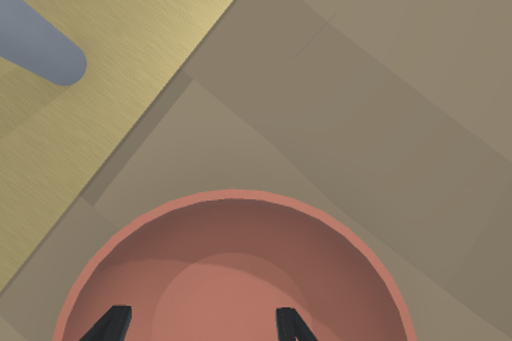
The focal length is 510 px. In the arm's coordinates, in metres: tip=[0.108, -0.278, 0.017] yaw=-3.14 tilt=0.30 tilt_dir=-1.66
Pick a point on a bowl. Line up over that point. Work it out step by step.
Bowl: pixel (232, 293)
Going straight down, the gripper lands at: (206, 287)
Gap right in the picture ≈ 0.010 m
Gap up in the picture ≈ -0.002 m
Picture right, in the arm's axes = (cos(yaw), sin(yaw)) = (cos(-3.14), sin(-3.14)) = (-1.000, -0.002)
Picture up, in the arm's axes = (-sin(yaw), cos(yaw)) = (0.002, -1.000)
Move = gap right × picture right + gap up × picture up = 0.010 × (-1.000, -0.002) + (-0.002) × (0.002, -1.000) = (-0.010, 0.002) m
Target = tip + move = (0.108, -0.278) + (-0.010, 0.002) = (0.098, -0.276) m
Distance to move = √((-0.010)² + 0.002²) = 0.010 m
Already lined up (within 0.02 m)? 0.010 < 0.02, so yes
